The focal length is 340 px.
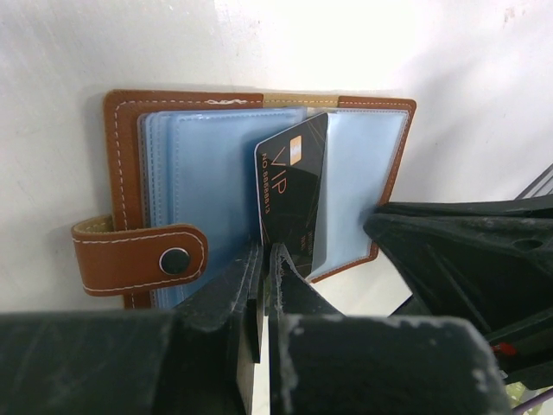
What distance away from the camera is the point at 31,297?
106 millimetres

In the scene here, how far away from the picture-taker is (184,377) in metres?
0.04

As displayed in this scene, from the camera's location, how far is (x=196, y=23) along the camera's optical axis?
0.353ft

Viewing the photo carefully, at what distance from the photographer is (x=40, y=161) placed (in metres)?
0.10

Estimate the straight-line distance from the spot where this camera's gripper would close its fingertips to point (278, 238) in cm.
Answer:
0.5

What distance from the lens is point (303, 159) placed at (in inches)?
5.69

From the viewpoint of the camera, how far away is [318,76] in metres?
0.14

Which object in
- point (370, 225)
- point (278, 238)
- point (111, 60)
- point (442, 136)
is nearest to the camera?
point (111, 60)

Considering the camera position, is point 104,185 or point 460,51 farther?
point 460,51

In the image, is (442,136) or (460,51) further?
(442,136)

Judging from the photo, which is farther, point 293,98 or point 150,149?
point 293,98

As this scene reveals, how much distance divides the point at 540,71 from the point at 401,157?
0.722 ft

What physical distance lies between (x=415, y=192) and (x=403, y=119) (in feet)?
0.22

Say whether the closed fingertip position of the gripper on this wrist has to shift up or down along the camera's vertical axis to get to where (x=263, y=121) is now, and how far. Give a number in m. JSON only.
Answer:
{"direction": "up", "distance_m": 0.048}

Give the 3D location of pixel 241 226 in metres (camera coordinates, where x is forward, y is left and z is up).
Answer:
(0.139, 0.015, -0.008)

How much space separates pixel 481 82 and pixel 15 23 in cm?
26.8

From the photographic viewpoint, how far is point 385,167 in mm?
192

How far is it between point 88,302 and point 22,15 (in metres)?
0.09

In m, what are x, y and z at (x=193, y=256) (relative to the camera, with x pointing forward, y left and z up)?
(0.116, 0.029, -0.017)

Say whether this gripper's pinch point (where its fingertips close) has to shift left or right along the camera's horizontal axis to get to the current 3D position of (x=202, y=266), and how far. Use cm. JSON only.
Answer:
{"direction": "left", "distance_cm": 2.2}

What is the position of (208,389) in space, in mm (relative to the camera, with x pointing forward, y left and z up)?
(51, 11, -28)

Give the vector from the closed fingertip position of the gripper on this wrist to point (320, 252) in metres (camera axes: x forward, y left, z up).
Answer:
(0.032, -0.027, -0.008)

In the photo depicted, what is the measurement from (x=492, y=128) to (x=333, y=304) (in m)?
0.20

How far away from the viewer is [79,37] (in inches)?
3.57

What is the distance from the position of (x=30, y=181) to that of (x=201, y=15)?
2.86 inches

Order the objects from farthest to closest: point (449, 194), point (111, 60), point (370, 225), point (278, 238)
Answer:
point (449, 194) → point (370, 225) → point (278, 238) → point (111, 60)

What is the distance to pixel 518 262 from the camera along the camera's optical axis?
0.447 ft
